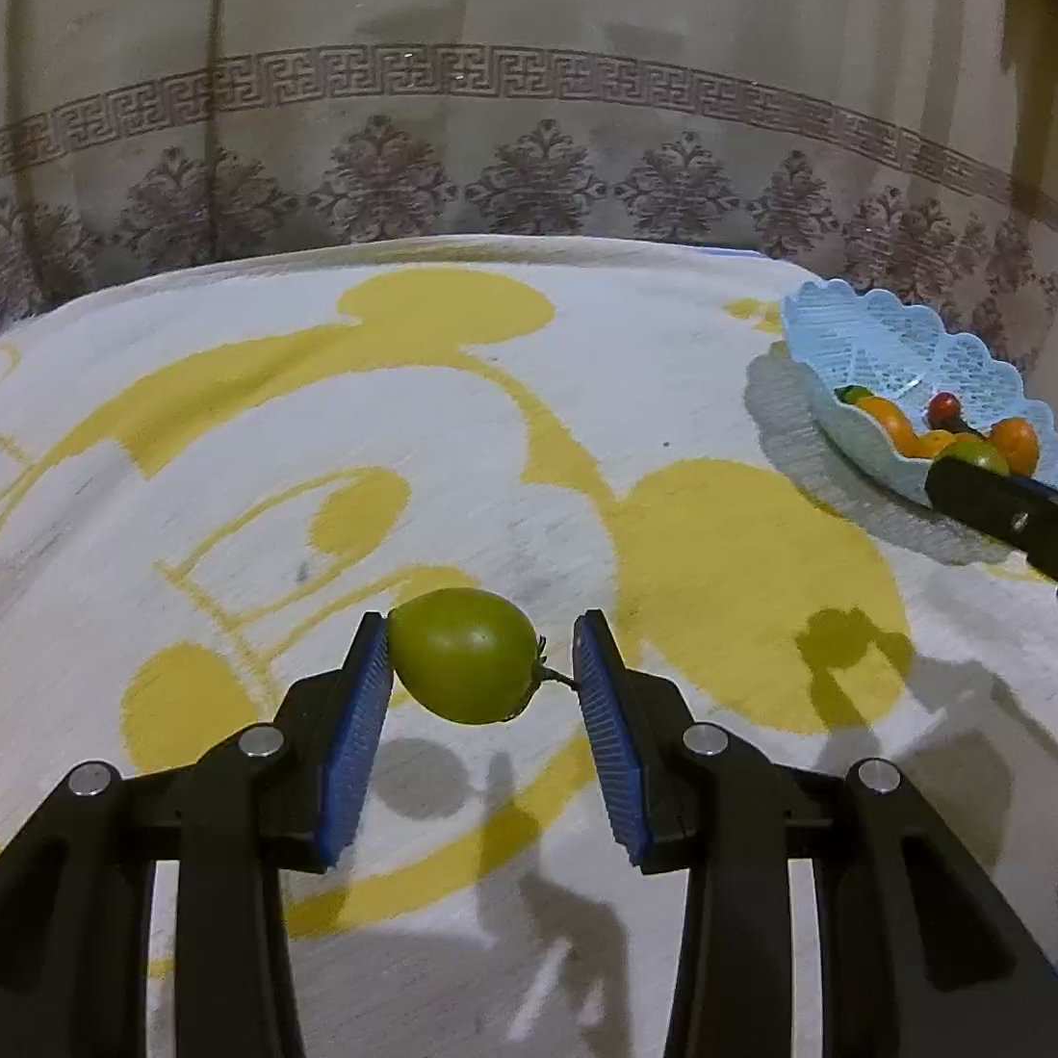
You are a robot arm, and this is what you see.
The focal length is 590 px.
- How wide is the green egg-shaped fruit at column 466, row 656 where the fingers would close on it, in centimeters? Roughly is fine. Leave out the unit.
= 3
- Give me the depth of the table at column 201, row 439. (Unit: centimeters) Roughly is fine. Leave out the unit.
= 28
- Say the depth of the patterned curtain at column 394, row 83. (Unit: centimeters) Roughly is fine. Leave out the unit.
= 43
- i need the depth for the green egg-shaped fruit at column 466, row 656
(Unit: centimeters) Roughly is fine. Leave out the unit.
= 11
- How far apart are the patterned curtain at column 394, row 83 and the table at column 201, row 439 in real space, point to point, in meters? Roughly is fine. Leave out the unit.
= 0.37
